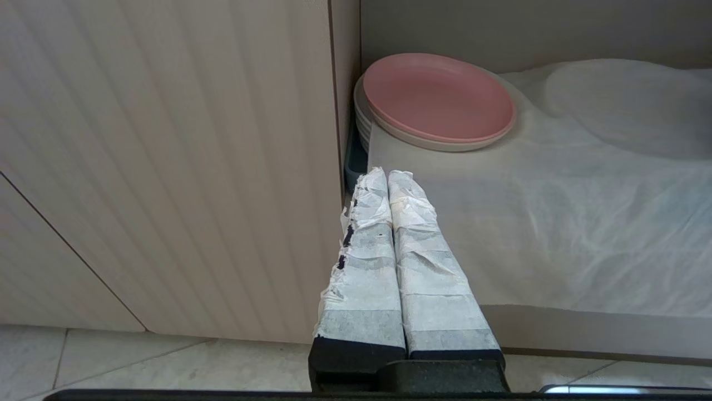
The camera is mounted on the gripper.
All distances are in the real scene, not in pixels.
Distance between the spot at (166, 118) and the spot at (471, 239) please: About 0.382 meters
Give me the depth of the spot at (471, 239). About 0.473 meters
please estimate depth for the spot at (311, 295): About 0.581 meters
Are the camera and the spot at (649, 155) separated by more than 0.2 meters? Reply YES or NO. YES
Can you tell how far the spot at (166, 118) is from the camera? About 0.364 meters
